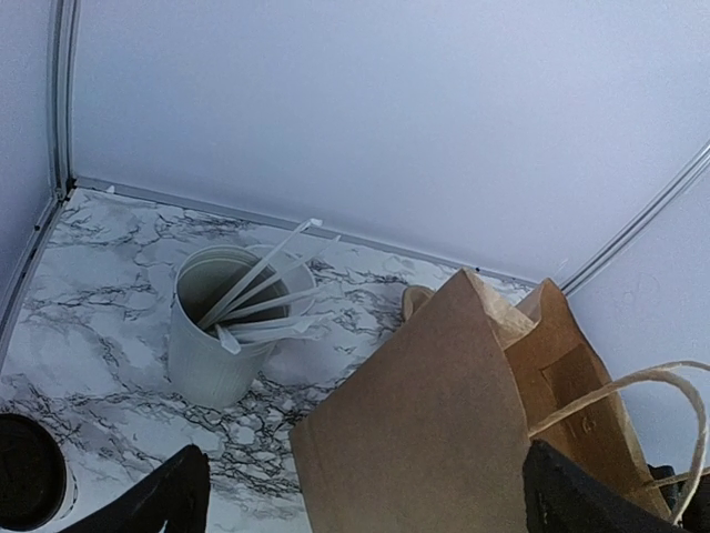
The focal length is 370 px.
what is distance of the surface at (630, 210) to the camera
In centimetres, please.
75.6 cm
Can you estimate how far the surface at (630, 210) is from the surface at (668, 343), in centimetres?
33.8 cm
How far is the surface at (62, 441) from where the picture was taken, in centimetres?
26.9 cm
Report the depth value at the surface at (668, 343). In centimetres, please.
67.4 cm
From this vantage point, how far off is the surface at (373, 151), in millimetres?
558 mm
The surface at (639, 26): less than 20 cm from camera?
no
